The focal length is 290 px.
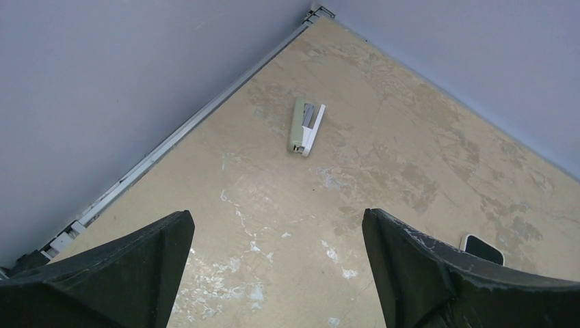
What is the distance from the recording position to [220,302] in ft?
1.22

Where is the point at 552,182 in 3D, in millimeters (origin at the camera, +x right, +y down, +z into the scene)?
(524, 32, 588)

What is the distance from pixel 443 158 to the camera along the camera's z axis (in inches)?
21.81

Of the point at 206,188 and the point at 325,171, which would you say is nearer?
the point at 206,188

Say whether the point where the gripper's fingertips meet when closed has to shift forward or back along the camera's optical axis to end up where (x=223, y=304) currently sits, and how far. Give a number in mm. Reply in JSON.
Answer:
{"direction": "forward", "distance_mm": 225}

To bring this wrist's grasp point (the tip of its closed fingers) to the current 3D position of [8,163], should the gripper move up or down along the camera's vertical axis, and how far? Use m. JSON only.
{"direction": "up", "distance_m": 0.028}

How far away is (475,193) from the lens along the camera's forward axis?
0.54 metres

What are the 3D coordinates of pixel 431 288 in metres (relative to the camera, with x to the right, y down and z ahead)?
(0.038, 0.034, 0.081)

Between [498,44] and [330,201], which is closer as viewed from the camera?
[330,201]

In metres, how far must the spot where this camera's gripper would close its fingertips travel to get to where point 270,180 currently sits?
0.31

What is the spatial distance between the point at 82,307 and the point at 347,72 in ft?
1.96

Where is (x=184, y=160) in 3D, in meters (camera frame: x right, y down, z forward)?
(-0.167, -0.009, 0.444)

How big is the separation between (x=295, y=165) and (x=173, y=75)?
0.733 ft

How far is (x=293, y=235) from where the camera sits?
1.411 feet

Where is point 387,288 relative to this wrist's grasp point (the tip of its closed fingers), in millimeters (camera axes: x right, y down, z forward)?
(45, 24, -31)

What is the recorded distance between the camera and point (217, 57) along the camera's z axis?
470 millimetres

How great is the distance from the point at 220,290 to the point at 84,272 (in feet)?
1.11

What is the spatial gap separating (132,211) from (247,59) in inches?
13.22

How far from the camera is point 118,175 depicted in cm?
42.5

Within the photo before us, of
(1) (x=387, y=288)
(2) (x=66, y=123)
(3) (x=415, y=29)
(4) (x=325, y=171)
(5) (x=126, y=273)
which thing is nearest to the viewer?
(5) (x=126, y=273)

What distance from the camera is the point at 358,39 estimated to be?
0.65 m

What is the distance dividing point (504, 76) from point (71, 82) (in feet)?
2.30

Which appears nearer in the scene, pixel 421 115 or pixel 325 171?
pixel 325 171

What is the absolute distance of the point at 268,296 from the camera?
1.273ft

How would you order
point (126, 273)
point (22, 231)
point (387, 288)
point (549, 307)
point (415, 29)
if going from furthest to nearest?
point (415, 29)
point (22, 231)
point (387, 288)
point (126, 273)
point (549, 307)

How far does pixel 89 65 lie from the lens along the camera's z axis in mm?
289

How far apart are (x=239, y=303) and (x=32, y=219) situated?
0.886ft
